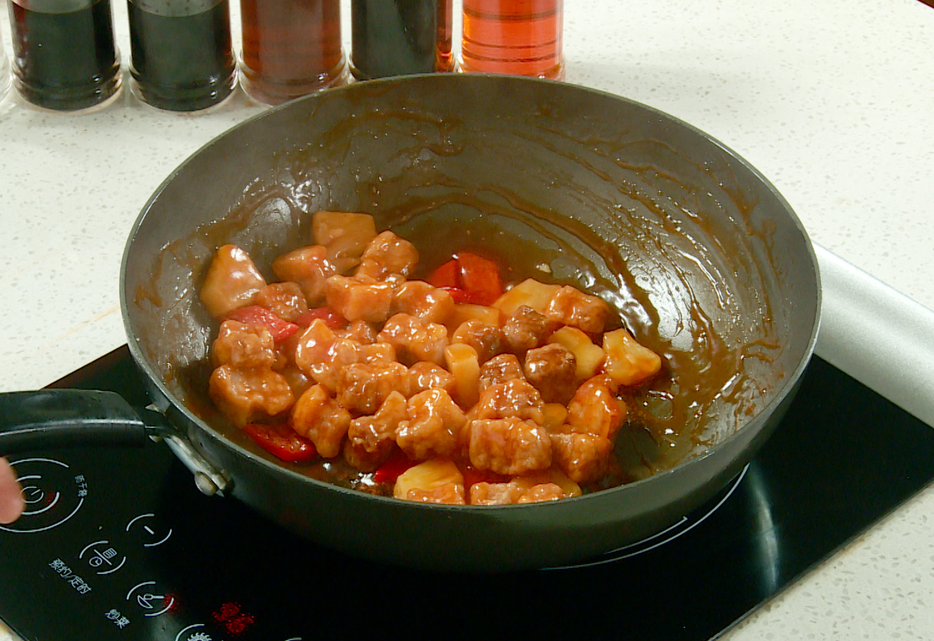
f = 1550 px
Please estimate the real-world length of the battered meat chunk at x=514, y=492, taking its longest visible dimension.
Options: 65 mm | 108 mm | 40 mm | 178 mm
40 mm
Next: overall length of the pan rim.
Options: 1073 mm | 275 mm | 543 mm
275 mm
Work out how long the sweet and sour pork piece at x=249, y=392 is.
Options: 23 mm | 13 mm | 40 mm | 72 mm
40 mm
Now determine: the sweet and sour pork piece at x=249, y=392 or the pan rim, which is farther from the camera?
Options: the pan rim | the sweet and sour pork piece
the sweet and sour pork piece
